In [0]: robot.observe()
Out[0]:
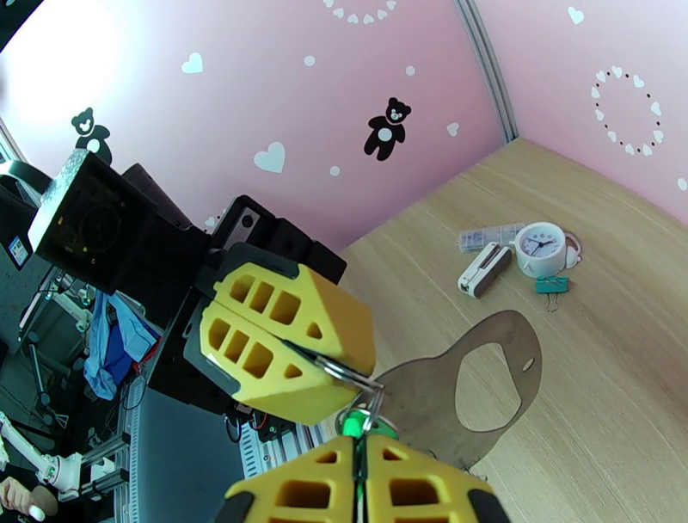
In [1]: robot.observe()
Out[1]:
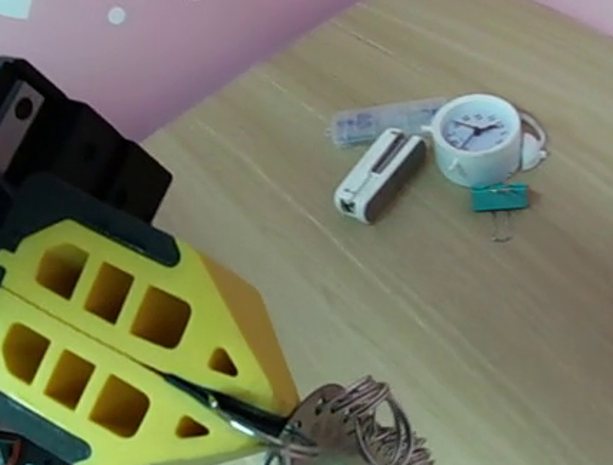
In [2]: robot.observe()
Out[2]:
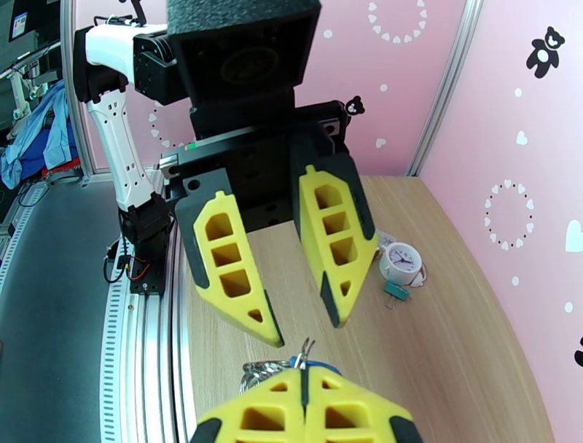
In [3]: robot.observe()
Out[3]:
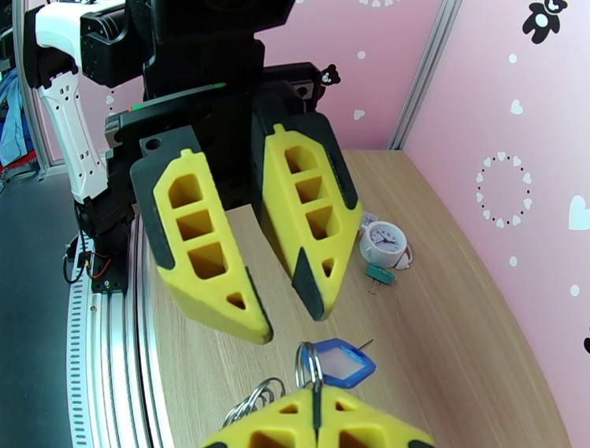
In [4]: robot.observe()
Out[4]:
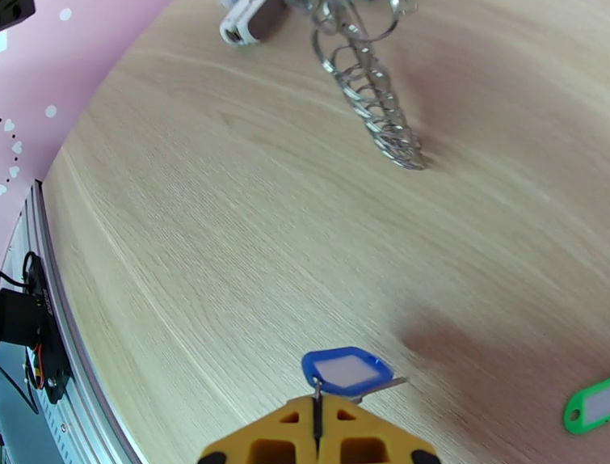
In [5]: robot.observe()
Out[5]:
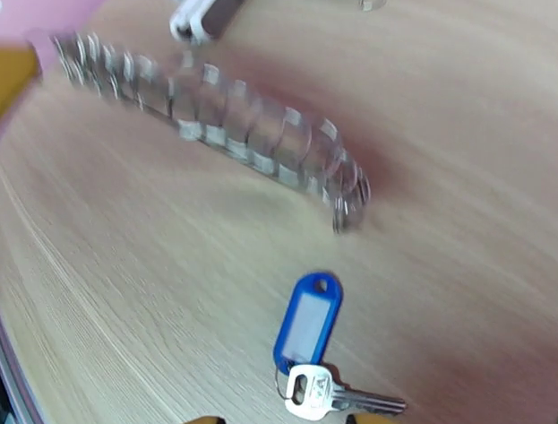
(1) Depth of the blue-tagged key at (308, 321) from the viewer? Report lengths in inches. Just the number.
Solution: 6.5
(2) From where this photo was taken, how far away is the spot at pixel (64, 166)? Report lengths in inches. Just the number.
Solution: 11.7
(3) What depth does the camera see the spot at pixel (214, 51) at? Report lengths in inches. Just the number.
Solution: 10.6
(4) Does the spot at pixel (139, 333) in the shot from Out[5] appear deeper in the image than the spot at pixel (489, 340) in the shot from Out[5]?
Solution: Yes
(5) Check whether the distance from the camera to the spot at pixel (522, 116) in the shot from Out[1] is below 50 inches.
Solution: Yes
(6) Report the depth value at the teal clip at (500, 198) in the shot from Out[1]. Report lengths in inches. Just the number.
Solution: 20.5
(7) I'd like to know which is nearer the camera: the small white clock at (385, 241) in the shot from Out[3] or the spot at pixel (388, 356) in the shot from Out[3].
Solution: spot at pixel (388, 356) in the shot from Out[3]
